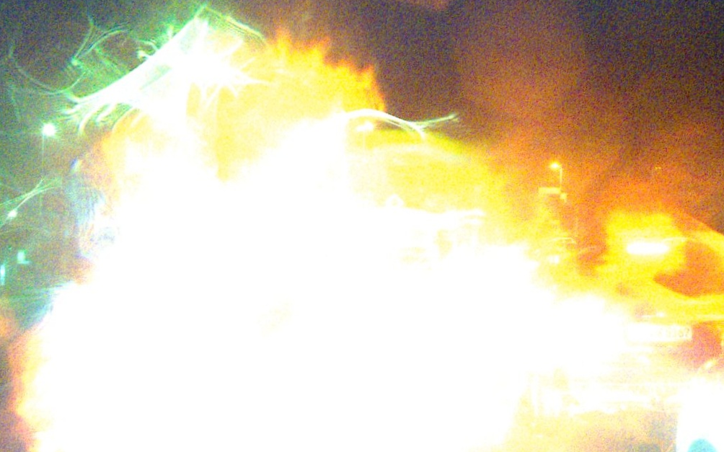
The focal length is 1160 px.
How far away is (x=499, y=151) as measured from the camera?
1964 inches

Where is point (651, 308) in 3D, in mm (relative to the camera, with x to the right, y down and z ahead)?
(2421, 661, 9784)

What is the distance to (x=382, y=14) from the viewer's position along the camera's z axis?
4921 cm

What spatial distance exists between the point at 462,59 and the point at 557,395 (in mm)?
40630

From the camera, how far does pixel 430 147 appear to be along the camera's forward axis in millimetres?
50208

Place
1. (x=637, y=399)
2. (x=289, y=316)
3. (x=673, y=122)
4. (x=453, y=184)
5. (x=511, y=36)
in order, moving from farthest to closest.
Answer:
(x=511, y=36) > (x=453, y=184) > (x=673, y=122) > (x=637, y=399) > (x=289, y=316)

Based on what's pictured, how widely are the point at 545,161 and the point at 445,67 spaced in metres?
5.88

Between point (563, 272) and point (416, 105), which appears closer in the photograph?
point (563, 272)

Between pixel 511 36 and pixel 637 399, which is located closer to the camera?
pixel 637 399

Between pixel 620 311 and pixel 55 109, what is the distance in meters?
8.32

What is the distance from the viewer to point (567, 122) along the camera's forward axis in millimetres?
48384

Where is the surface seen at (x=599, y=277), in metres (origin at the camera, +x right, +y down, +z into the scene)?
(2.00, 0.42, 9.83)

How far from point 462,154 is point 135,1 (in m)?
28.4

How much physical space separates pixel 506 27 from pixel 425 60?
11.9 feet

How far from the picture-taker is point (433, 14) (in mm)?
49467

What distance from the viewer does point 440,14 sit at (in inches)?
1948

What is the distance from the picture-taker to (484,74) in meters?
49.7

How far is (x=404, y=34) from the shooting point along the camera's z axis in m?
49.6

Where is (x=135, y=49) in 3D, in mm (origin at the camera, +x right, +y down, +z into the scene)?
(-4539, -3377, 23305)

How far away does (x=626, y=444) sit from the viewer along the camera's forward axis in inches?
387

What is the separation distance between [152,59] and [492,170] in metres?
28.4

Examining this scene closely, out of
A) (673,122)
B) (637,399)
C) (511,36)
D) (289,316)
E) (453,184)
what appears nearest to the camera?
(289,316)

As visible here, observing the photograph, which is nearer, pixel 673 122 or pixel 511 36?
pixel 673 122
